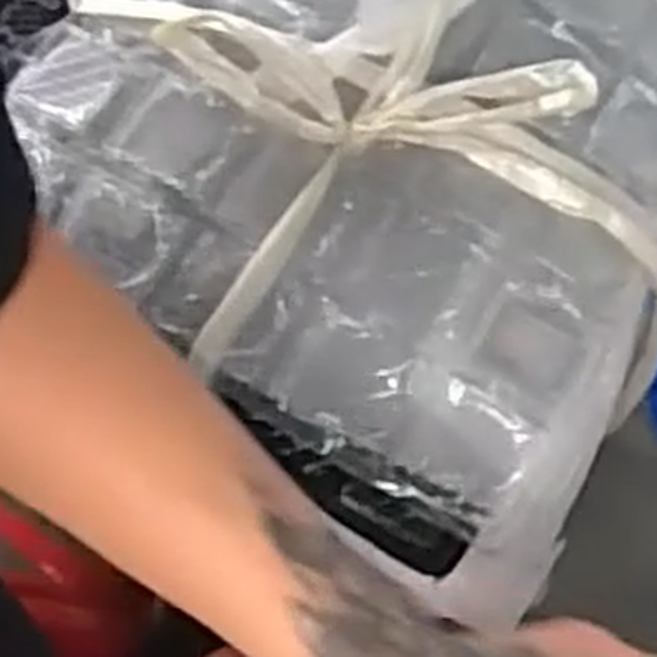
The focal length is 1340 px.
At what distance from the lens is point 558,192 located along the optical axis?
622 millimetres

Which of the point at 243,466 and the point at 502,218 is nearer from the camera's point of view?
the point at 243,466

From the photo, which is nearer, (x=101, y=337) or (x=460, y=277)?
(x=101, y=337)

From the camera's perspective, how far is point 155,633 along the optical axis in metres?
0.970

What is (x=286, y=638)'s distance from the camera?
0.419 meters

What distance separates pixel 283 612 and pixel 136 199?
0.912 feet

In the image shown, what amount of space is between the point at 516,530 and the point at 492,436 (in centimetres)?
4.4

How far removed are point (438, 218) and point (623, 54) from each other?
0.411ft

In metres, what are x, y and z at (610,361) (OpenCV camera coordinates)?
(0.135, 0.016, 0.635)

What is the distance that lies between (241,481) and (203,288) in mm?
206

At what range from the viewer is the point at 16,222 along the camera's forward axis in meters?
0.398

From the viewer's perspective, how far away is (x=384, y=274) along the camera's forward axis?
620 millimetres

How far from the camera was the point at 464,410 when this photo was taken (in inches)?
23.77

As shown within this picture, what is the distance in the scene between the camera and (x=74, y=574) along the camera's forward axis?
89.4cm

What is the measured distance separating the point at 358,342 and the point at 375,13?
0.491 feet

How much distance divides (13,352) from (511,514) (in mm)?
264

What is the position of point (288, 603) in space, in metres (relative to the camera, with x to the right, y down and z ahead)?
(-0.012, 0.086, 0.419)

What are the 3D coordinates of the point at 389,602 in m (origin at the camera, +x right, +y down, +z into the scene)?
(0.020, 0.089, 0.436)

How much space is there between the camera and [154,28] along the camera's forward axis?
0.643 m

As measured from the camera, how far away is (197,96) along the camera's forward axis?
0.645 meters

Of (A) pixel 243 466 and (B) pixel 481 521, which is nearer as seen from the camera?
(A) pixel 243 466
